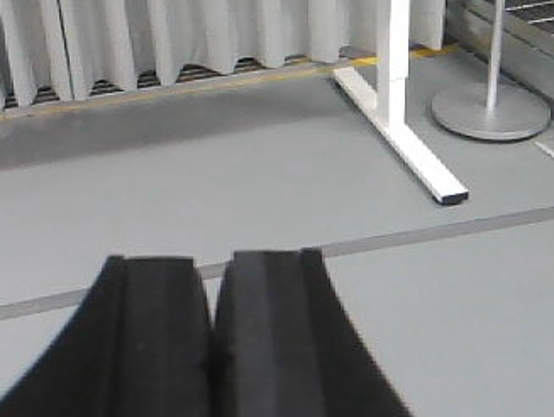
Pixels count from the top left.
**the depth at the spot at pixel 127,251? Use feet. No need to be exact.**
5 ft.

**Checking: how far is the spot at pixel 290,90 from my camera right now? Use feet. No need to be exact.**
7 ft.

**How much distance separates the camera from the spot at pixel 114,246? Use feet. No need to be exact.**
5 ft.

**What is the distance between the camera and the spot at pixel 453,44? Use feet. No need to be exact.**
8 ft.

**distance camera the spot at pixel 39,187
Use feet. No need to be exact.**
6 ft.

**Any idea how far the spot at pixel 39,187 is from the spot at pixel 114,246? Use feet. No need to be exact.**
1 ft.

